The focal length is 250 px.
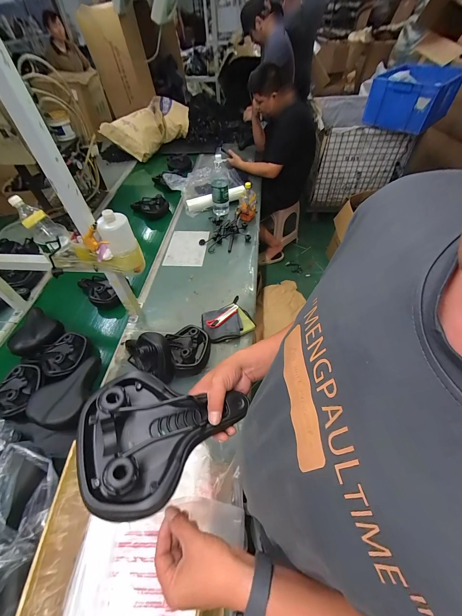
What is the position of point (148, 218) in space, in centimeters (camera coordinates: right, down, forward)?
(-52.3, -56.9, 161.7)

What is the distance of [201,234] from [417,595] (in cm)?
146.1

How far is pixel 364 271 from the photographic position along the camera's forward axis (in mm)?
245

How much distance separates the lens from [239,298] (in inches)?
45.25

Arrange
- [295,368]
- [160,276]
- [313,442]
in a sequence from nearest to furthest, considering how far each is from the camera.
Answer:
[313,442] → [295,368] → [160,276]

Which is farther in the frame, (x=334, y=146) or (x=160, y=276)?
(x=334, y=146)

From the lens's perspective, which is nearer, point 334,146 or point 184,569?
point 184,569

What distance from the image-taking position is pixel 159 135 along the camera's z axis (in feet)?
7.805

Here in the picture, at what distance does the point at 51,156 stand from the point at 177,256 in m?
0.746

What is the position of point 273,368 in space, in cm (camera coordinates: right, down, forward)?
(5.8, 8.2, 34.7)

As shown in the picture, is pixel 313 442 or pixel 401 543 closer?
pixel 401 543

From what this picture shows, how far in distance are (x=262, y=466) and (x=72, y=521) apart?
0.540 m

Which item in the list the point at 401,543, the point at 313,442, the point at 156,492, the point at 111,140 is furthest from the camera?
the point at 111,140

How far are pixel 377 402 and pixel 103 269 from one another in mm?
918

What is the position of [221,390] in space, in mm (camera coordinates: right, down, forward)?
(-15, 136, 418)

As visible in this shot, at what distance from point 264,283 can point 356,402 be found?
6.408 feet

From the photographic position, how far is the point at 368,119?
6.335ft

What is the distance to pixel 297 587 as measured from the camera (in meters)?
0.309

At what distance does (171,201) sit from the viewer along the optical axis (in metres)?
1.803

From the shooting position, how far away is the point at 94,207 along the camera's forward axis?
1.724 meters

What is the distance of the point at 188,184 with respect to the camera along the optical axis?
5.321ft

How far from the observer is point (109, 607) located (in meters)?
0.546

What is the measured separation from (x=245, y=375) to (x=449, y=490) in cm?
34.1
